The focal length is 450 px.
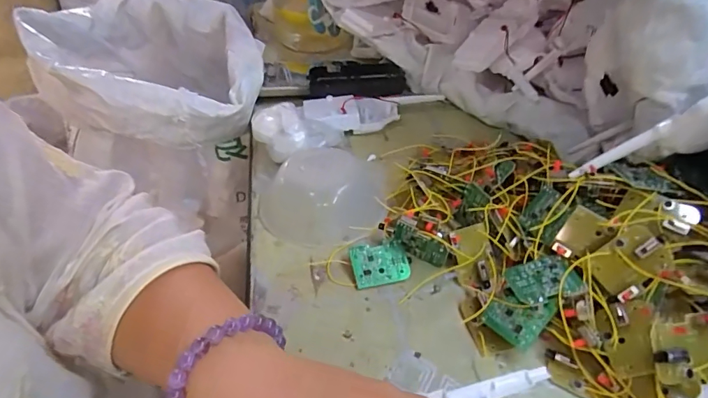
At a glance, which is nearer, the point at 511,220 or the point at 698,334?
the point at 698,334

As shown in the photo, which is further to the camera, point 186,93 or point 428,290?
point 186,93

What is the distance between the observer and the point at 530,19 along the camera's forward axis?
49.4 centimetres

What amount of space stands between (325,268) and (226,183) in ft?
0.831

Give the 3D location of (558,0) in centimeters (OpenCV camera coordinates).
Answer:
(24.3, -23.7, 53.1)

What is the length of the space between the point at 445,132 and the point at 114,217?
33.2cm

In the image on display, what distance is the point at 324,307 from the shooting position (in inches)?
12.60

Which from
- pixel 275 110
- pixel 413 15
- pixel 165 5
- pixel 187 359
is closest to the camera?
pixel 187 359

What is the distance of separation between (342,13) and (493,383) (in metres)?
0.456

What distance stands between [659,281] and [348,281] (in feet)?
0.658

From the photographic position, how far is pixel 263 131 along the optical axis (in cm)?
42.5

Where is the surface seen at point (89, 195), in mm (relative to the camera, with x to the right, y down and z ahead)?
(-170, -2, 286)

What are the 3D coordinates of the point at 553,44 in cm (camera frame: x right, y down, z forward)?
(21.5, -16.7, 48.0)

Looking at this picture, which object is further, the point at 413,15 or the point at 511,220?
the point at 413,15

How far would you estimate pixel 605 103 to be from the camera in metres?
0.384

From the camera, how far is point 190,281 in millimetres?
266

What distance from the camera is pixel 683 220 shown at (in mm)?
283

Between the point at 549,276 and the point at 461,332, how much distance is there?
6.9 cm

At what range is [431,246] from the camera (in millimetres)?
331

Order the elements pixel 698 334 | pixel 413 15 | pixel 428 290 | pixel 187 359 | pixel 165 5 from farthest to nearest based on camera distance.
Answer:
pixel 165 5, pixel 413 15, pixel 428 290, pixel 698 334, pixel 187 359

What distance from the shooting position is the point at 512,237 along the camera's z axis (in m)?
0.340

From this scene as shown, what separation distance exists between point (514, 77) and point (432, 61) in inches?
4.01

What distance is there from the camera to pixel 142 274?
26.0 centimetres
